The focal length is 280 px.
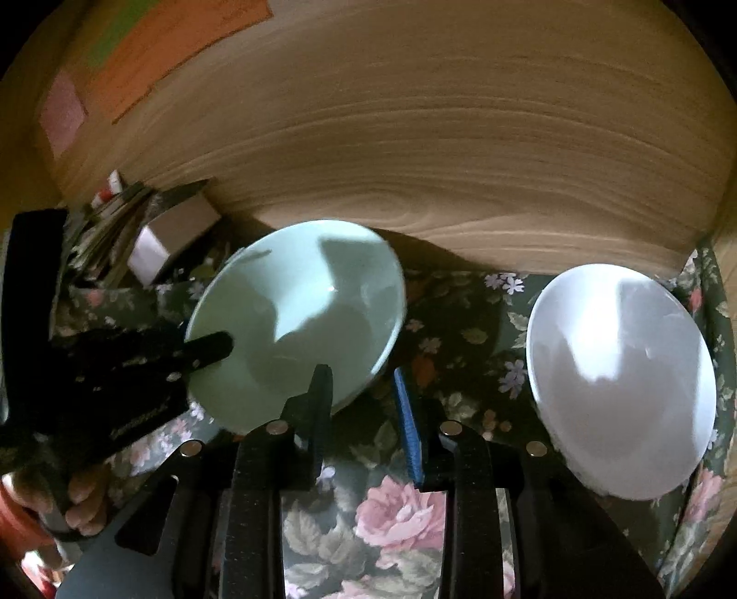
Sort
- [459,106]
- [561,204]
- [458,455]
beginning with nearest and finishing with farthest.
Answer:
[458,455], [459,106], [561,204]

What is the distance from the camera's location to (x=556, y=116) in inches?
3.97

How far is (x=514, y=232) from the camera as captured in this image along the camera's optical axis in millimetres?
176

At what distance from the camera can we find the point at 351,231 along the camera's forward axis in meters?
0.167

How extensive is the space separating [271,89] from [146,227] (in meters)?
0.132

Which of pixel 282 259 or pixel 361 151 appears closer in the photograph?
pixel 361 151

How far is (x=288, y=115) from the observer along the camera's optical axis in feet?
0.477

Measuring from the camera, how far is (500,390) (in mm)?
151

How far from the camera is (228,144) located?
0.170 m

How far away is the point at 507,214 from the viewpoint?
0.547 feet

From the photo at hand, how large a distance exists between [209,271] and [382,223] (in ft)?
0.452

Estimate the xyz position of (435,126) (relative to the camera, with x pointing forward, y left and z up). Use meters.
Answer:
(0.133, -0.042, 0.100)

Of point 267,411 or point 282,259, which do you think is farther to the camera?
point 282,259

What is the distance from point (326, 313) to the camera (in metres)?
0.183

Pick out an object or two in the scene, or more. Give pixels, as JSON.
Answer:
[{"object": "white bowl", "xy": [617, 378]}]

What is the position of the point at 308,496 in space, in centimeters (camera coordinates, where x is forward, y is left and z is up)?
(13.6, 3.0, -11.0)

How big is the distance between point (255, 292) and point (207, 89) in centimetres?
15.1

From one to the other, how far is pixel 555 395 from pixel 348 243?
0.157 m
